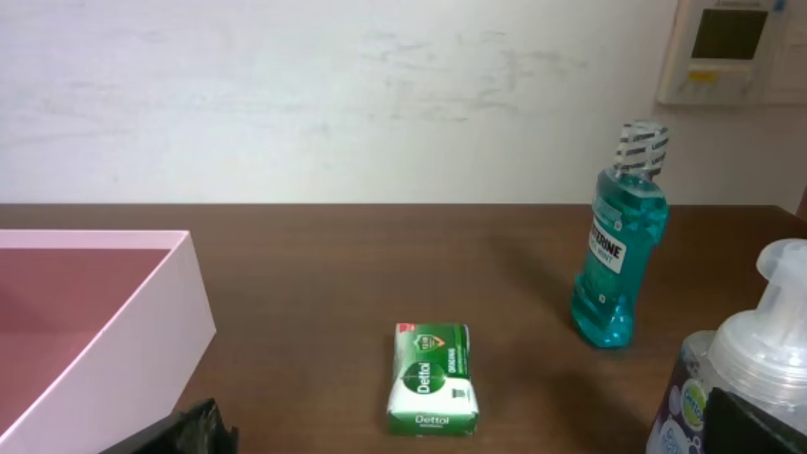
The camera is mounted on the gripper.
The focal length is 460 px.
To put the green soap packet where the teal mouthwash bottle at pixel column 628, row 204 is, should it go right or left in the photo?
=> right
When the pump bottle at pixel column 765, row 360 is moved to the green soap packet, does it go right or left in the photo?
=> left
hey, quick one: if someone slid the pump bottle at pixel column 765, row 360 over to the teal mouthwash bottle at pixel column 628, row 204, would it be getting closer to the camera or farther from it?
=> farther
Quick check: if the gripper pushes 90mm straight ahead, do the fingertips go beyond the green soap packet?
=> no
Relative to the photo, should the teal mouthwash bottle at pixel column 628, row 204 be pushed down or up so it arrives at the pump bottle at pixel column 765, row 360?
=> down
